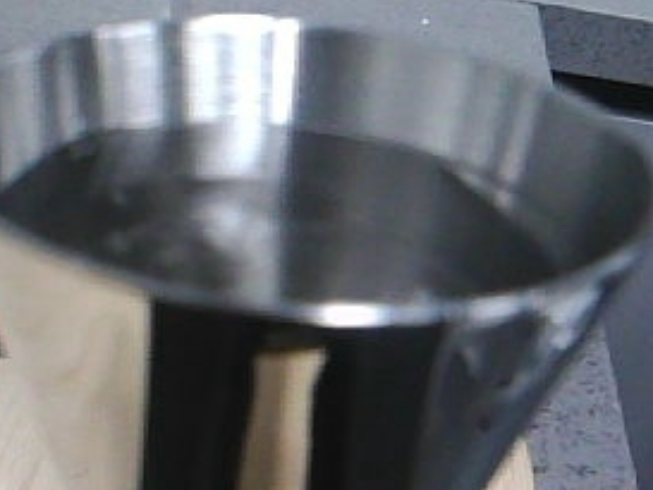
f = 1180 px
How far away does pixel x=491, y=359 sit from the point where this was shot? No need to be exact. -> About 3 inches.
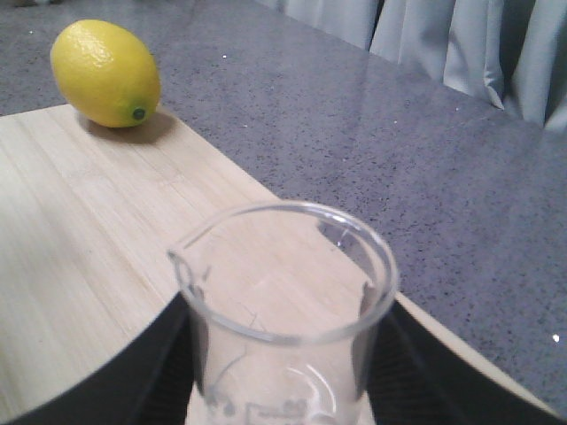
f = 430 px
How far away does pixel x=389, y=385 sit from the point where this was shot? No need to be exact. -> About 4 inches.
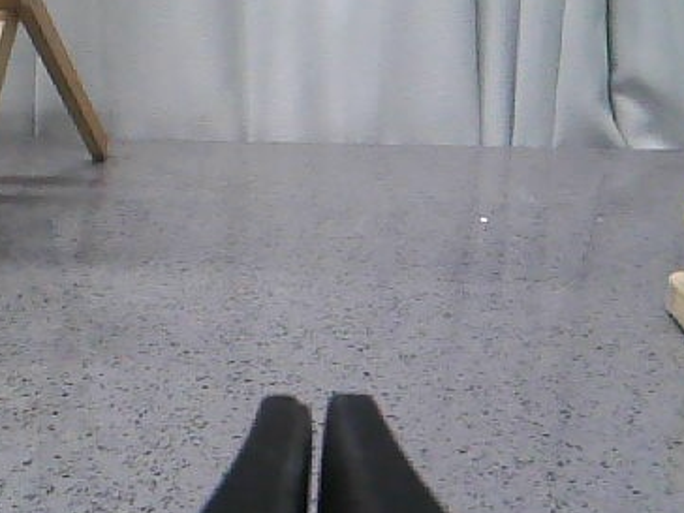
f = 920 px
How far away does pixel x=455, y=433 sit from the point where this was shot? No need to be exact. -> About 14 inches.
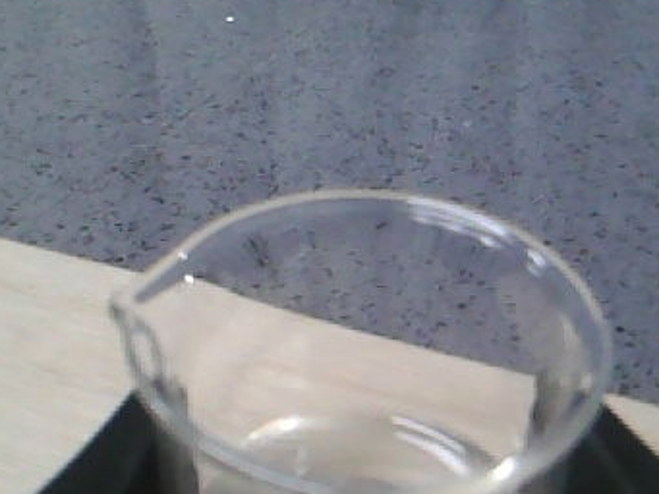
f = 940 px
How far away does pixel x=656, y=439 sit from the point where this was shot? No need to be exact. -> About 6 inches.
